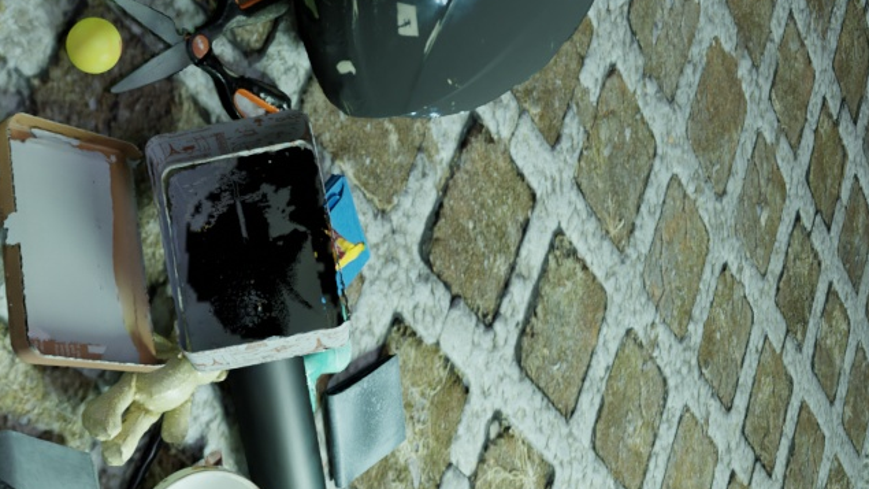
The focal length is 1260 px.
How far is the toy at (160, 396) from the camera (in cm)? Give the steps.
Edge pixels: (90, 435), (227, 371)
Physical span ≈ 11.6 cm
Span in the image = √((227 - 90)² + (435 - 371)²) = 151 px
Distance from the camera = focal length · physical span / span in the image = 1260 · 11.6 / 151 = 96.8 cm
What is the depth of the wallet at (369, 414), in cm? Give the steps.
Edge pixels: (395, 356), (337, 487)
Physical span ≈ 14.0 cm
Span in the image = √((395 - 337)² + (487 - 356)²) = 143 px
Distance from the camera = focal length · physical span / span in the image = 1260 · 14.0 / 143 = 123.4 cm
